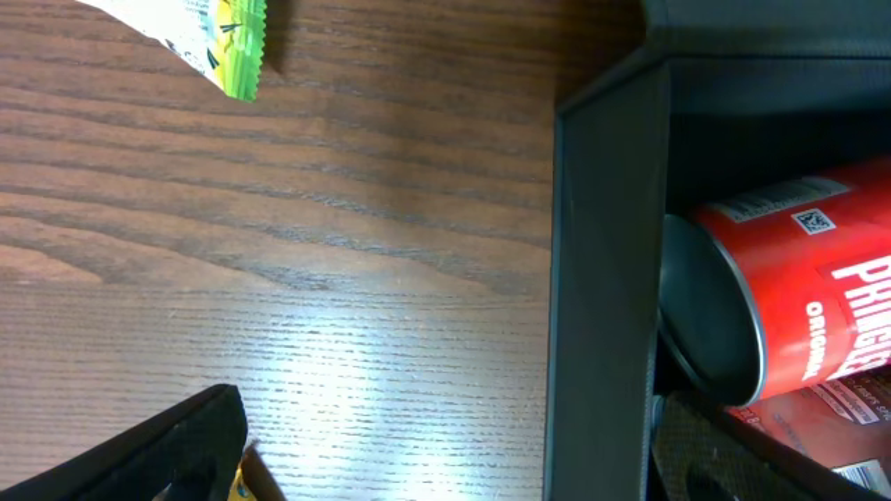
Question: Counting pixel rows from the top of the image, which of the yellow packet @ (212, 29) or the can @ (774, 280) has the higher row index?
Answer: the can

Question: Say the can @ (774, 280) is blown rightward. Does it drift toward the edge or the middle of the image?
Answer: the edge

Question: Treated as a south-up map, would the can @ (774, 280) lie to the north of the yellow packet @ (212, 29)?
Answer: yes

Question: Would lifting the can @ (774, 280) straight up in the picture leave it on the left side of the image?
Answer: no

